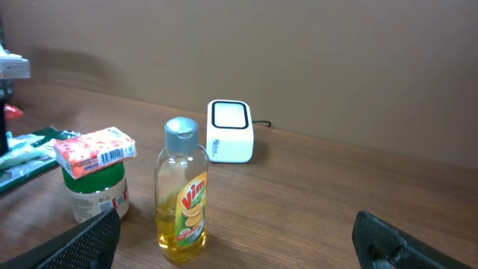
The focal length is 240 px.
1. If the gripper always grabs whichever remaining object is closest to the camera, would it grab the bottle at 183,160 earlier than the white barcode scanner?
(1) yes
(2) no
1
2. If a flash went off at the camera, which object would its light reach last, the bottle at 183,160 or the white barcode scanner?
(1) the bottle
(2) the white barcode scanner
2
